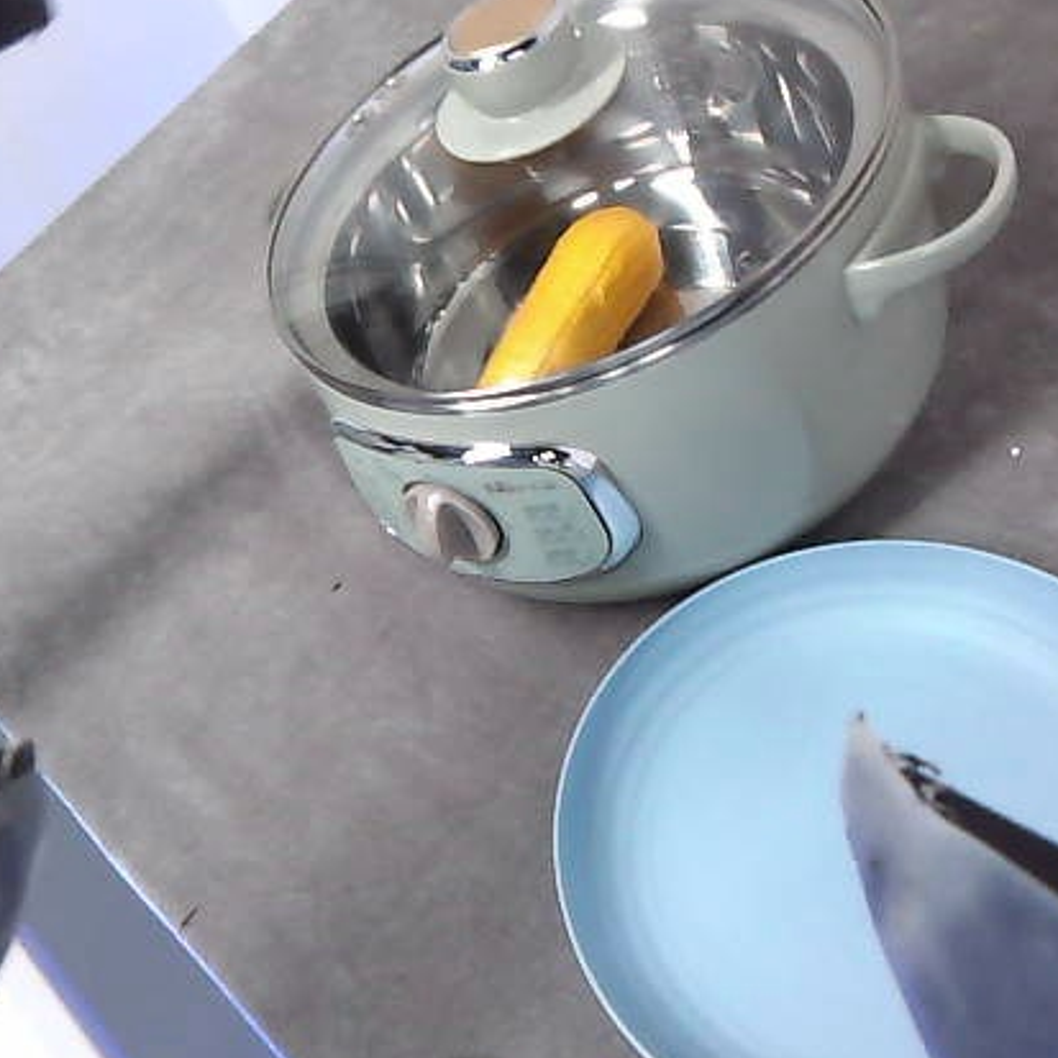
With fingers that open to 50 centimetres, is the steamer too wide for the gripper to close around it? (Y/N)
N
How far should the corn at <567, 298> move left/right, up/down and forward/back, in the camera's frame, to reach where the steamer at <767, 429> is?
5.7 centimetres to the right / 6.0 centimetres down / 8.1 centimetres back
